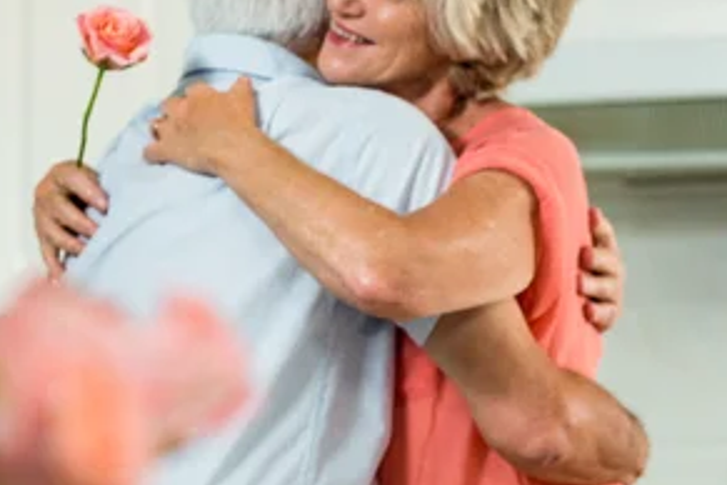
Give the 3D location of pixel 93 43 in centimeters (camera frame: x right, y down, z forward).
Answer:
(-21, -16, 198)

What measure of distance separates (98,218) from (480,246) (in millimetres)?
331

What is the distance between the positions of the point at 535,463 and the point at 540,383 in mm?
66

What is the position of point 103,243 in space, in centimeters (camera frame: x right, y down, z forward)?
(-21, 0, 199)

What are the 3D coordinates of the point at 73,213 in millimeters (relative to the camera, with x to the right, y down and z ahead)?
(-237, -23, 2030)

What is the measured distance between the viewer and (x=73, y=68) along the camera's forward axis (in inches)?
151

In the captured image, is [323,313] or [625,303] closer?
[323,313]

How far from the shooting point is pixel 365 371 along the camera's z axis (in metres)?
2.01

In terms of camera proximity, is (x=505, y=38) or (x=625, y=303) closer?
(x=505, y=38)

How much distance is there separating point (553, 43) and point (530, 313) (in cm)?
24

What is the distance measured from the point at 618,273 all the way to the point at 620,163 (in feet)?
4.84

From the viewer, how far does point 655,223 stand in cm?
394

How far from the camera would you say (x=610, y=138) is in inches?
143

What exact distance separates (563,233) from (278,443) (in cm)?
31

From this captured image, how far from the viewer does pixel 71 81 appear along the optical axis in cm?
384

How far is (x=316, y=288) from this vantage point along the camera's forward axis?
1954 millimetres

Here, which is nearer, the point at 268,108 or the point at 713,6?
the point at 268,108

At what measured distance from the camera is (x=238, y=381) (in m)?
0.55

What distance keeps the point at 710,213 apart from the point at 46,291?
3.43 m

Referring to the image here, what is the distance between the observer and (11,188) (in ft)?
12.6

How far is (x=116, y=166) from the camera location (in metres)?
2.06
